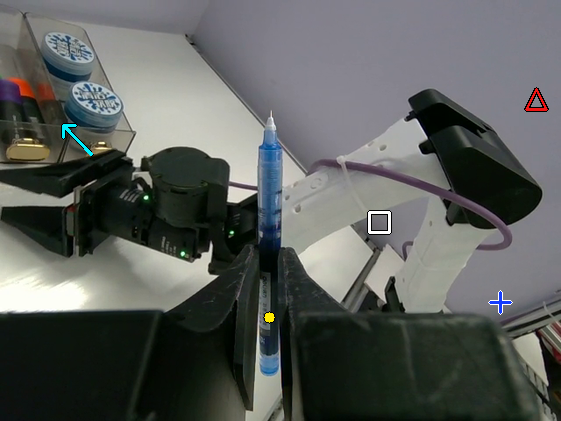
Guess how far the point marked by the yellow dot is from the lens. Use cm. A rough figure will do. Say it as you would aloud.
fifteen centimetres

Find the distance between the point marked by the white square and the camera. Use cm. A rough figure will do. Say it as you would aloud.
eighty-three centimetres

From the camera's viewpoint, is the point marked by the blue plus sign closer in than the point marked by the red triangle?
no

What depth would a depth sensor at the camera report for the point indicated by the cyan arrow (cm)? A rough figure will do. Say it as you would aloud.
thirty-nine centimetres

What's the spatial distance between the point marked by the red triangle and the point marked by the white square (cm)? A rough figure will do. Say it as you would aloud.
thirty-eight centimetres

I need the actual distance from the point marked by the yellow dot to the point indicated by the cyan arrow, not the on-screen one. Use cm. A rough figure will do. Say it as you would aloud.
thirty-seven centimetres

